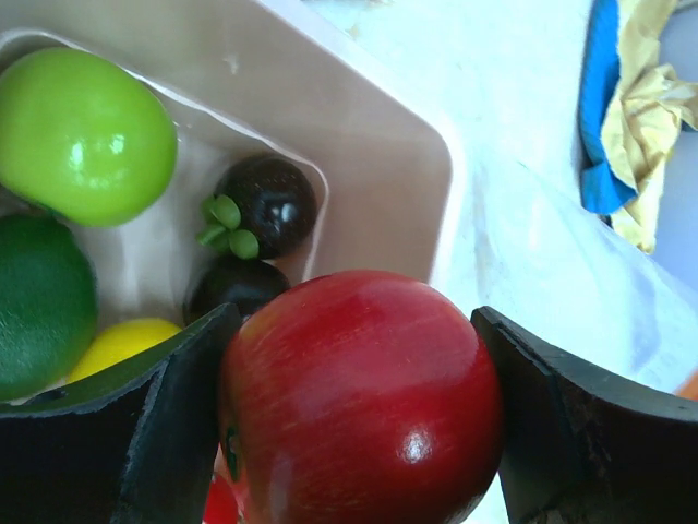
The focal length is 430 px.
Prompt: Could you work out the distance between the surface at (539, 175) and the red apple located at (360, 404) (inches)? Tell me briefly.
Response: Just about 19.9 inches.

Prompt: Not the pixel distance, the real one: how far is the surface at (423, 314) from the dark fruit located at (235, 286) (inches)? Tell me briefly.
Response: It comes to 6.3 inches.

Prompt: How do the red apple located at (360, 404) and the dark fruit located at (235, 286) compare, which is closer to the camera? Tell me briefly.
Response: The red apple is closer.

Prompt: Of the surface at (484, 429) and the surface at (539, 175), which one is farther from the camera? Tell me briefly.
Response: Looks like the surface at (539, 175).

